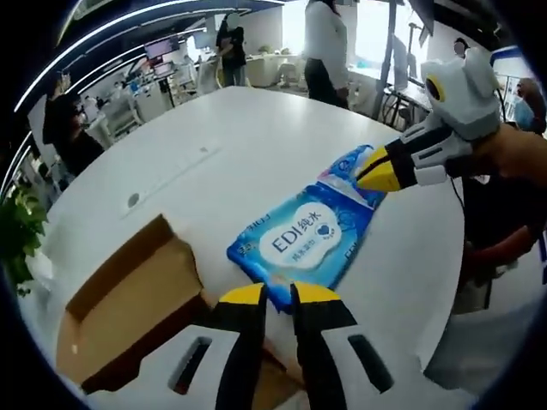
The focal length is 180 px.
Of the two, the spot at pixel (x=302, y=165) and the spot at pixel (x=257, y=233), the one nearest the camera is the spot at pixel (x=257, y=233).
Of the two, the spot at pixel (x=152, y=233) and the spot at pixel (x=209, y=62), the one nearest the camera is the spot at pixel (x=152, y=233).
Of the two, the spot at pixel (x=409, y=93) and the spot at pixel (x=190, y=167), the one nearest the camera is the spot at pixel (x=190, y=167).
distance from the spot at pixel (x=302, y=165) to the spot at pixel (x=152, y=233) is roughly 29.2 centimeters
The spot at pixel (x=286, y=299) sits 15.3 centimeters from the camera.
